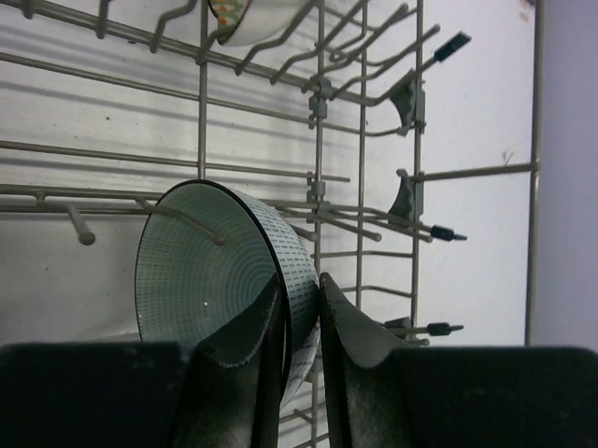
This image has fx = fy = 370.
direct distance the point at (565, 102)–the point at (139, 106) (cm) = 67.6
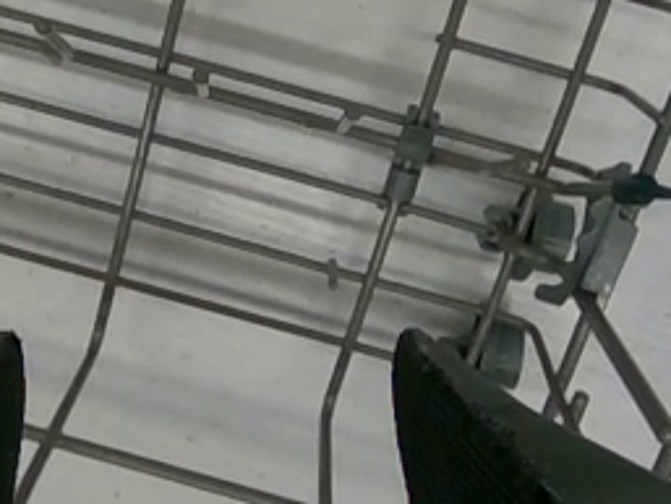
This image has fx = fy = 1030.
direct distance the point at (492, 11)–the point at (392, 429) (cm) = 16.6
